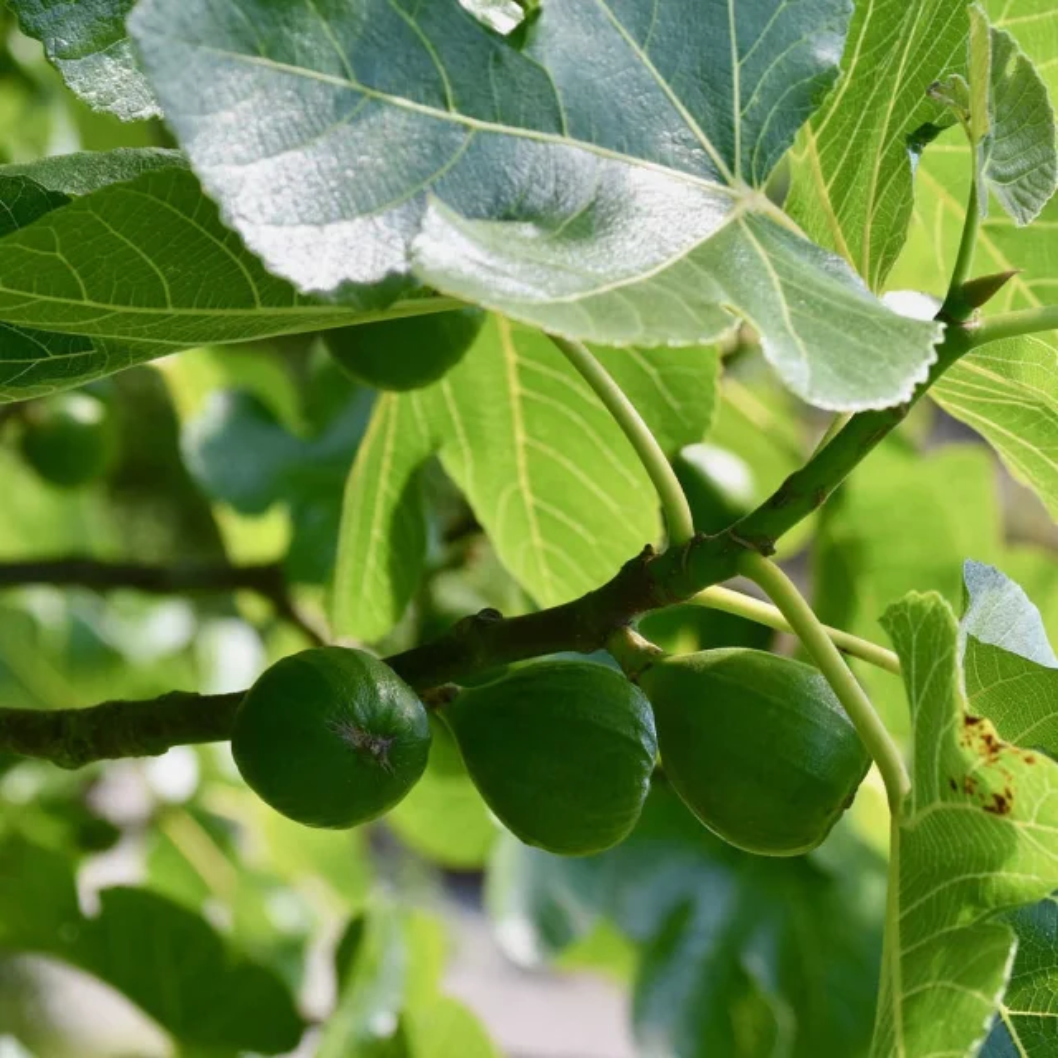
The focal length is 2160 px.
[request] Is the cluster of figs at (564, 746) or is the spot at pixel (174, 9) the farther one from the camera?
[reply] Farther: the cluster of figs at (564, 746)
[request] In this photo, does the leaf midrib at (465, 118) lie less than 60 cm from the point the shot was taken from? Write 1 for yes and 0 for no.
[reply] 1
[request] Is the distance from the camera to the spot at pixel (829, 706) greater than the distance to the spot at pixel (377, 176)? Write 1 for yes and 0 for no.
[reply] 1
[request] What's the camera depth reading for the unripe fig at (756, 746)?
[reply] It's roughly 38.2 cm from the lens.
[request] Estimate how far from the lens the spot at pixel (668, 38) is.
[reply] 37.1 cm or so.
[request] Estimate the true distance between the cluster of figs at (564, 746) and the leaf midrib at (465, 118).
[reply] About 11.7 cm, straight-line.
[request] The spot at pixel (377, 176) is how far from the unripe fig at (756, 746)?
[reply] roughly 12.2 cm
